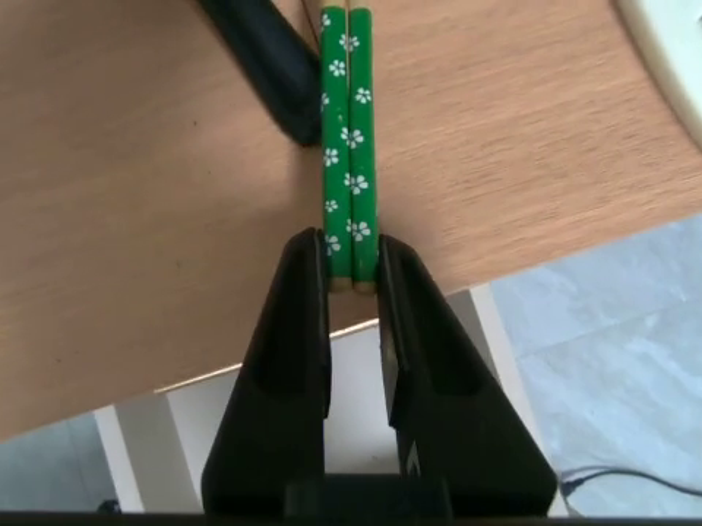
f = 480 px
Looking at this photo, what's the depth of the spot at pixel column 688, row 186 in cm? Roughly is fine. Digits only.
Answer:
16
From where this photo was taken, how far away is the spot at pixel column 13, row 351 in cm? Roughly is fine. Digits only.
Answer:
14
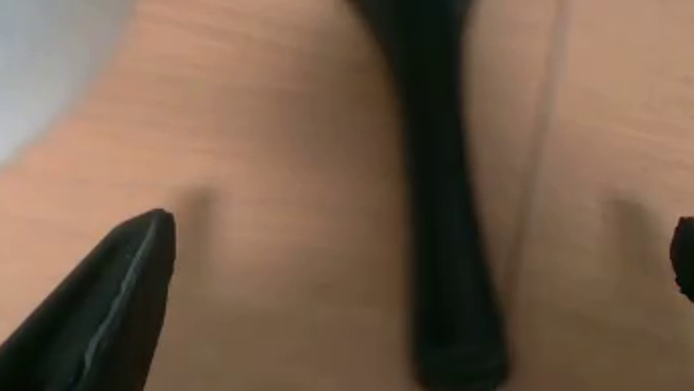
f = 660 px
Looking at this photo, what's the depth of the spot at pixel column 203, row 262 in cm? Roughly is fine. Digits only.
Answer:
16
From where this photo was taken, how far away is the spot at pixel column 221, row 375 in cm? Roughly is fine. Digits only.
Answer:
15
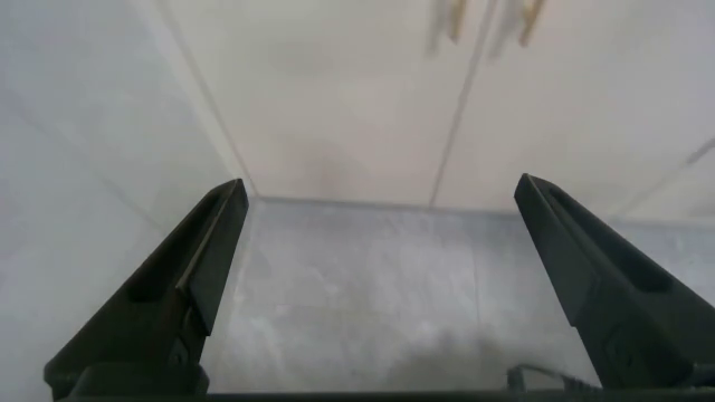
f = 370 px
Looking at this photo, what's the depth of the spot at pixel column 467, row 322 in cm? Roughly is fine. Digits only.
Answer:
79
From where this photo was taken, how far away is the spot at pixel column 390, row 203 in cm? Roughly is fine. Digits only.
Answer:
81
